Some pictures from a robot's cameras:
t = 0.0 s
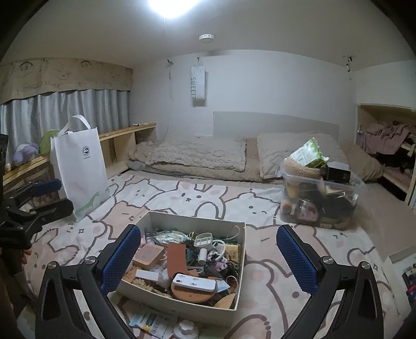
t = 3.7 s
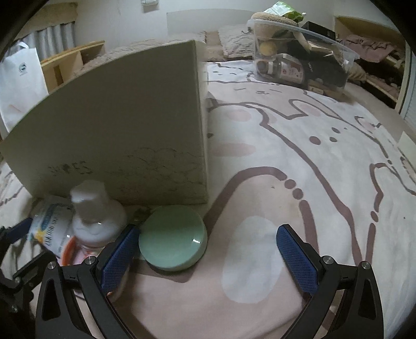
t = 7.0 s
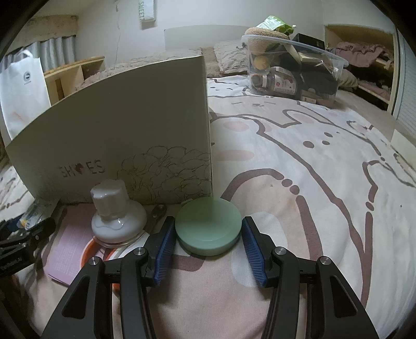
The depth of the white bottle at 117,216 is 10.2 cm.
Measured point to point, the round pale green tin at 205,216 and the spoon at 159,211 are 4.6 cm apart.
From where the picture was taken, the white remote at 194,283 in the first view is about 27.2 cm away.
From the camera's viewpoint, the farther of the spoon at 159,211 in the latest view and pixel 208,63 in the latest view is pixel 208,63 in the latest view.
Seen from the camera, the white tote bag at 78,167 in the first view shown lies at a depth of 50.2 cm.
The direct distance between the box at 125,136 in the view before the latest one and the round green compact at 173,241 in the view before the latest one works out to 7.2 cm.
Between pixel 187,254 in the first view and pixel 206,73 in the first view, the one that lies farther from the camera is pixel 206,73 in the first view.
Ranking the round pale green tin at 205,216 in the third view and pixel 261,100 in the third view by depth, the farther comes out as pixel 261,100 in the third view.
